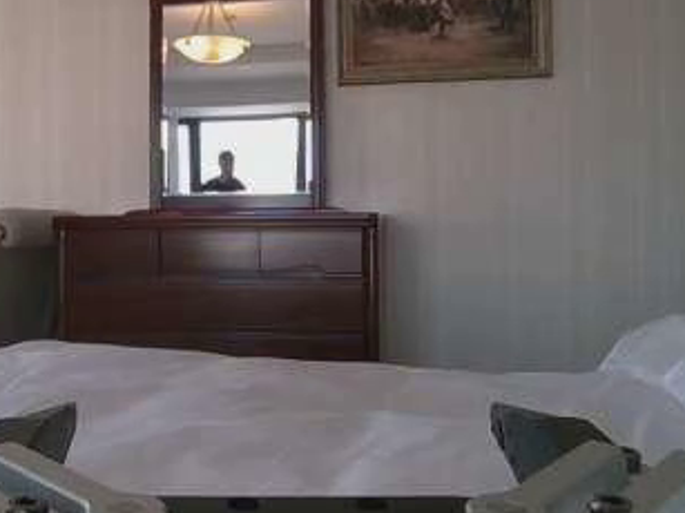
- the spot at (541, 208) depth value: 10.9 ft
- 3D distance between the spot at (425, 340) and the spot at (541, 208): 2.1 ft
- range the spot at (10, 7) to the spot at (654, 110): 8.5 ft
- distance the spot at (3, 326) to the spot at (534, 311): 6.4 ft
